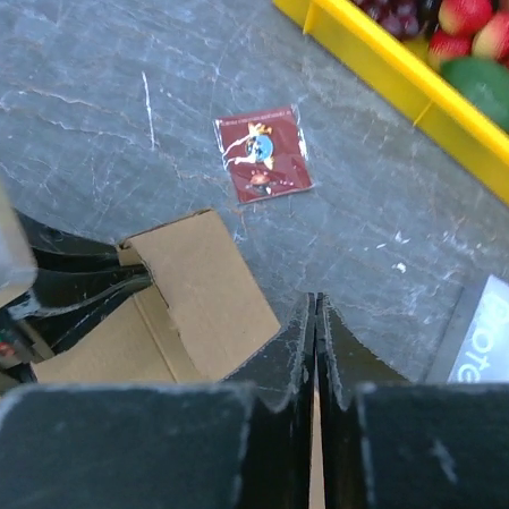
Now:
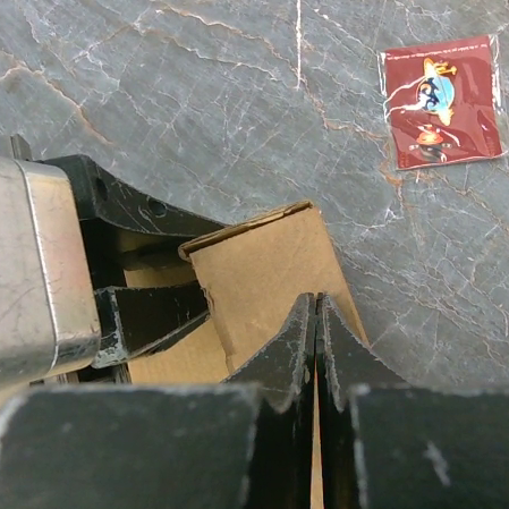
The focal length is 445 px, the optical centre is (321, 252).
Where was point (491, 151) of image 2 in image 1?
[304, 184]
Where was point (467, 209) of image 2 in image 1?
[293, 227]
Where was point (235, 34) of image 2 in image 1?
[94, 110]
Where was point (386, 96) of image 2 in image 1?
[223, 151]
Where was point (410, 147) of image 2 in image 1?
[246, 187]
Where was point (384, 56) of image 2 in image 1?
[218, 122]
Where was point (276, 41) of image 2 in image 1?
[130, 114]
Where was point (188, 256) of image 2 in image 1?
moved
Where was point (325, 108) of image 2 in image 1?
[177, 163]
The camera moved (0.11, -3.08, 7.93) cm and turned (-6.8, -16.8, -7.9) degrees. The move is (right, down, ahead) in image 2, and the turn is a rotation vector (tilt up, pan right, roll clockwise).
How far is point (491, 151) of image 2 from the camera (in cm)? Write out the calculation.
In image 1: (304, 184)
Lens distortion: small
Without the rotation = (304, 184) rotated by (6.8, 16.8, 7.9) degrees = (452, 133)
Shift in x = 452 − 491 = -39 px
Pixels from centre = 452 − 321 = 131 px
Depth = (focal length × move right − pixels from centre × move ahead) ÷ shift = (445 × 0.11 − 131 × 7.93) ÷ (-39) = (48.95 − 1038.83) ÷ (-39) = -989.88 ÷ (-39) = 25.4 cm
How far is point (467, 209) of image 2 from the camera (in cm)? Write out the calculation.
In image 1: (293, 227)
Lens distortion: small
Without the rotation = (293, 227) rotated by (6.8, 16.8, 7.9) degrees = (433, 177)
Shift in x = 433 − 467 = -34 px
Pixels from centre = 433 − 321 = 112 px
Depth = (focal length × move right − pixels from centre × move ahead) ÷ shift = (445 × 0.11 − 112 × 7.93) ÷ (-34) = (48.95 − 888.16) ÷ (-34) = -839.21 ÷ (-34) = 24.7 cm
